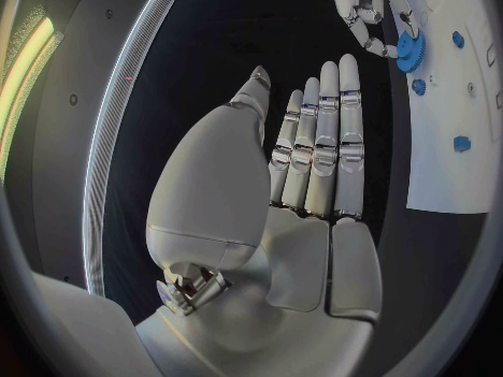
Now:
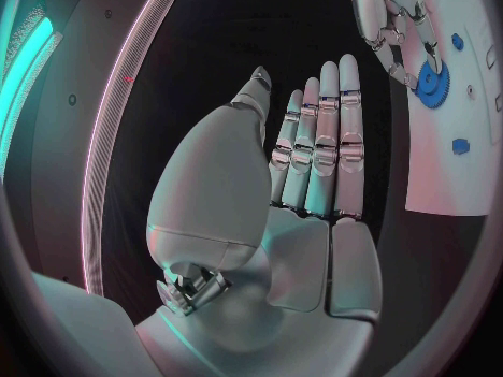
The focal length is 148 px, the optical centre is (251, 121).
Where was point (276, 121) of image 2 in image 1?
[277, 121]
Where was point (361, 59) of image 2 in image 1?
[361, 59]
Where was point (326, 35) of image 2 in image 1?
[326, 35]
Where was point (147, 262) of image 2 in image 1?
[148, 262]
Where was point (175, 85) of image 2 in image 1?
[176, 85]
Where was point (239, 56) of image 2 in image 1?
[239, 56]
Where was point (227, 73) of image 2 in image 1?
[228, 73]
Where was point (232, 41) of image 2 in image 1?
[233, 41]
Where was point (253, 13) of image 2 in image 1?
[253, 13]
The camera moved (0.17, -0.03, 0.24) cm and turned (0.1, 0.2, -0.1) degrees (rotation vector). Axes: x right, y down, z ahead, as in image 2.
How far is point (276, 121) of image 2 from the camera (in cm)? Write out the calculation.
In image 1: (277, 121)
Lens distortion: small
With the camera's turn undone = (277, 121) rotated by (-0.1, -0.2, 0.1) degrees = (276, 121)
Shift in x = 276 - 276 = 0 px, too small to triangulate
Depth by eye ~ 65.1 cm
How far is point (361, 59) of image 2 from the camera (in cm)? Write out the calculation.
In image 1: (361, 59)
Lens distortion: too large to triangulate
Depth by eye ~ 59.2 cm
